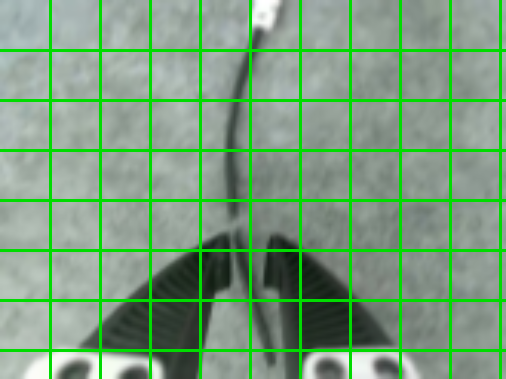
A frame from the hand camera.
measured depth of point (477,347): 14.8 cm
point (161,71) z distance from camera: 13.2 cm
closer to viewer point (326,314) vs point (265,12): Point (326,314)
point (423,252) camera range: 14.4 cm
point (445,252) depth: 14.5 cm
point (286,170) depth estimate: 13.8 cm
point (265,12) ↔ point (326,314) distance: 10.7 cm
